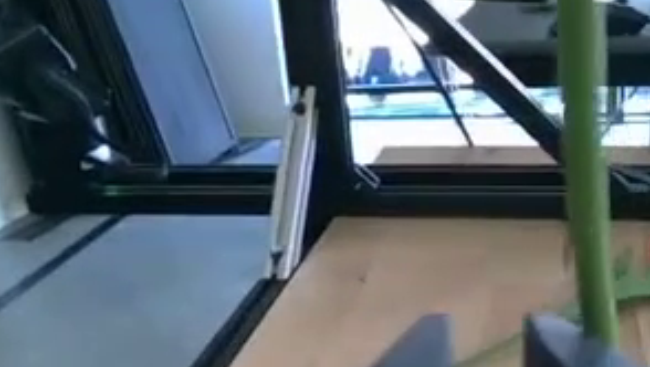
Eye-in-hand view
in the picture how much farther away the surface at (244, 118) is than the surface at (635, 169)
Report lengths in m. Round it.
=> 3.1 m
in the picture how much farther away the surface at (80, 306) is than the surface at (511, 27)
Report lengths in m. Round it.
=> 1.3 m
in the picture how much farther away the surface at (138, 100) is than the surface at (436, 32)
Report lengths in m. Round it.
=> 2.5 m
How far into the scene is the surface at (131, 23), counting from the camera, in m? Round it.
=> 3.0 m
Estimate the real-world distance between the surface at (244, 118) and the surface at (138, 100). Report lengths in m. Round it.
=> 0.7 m
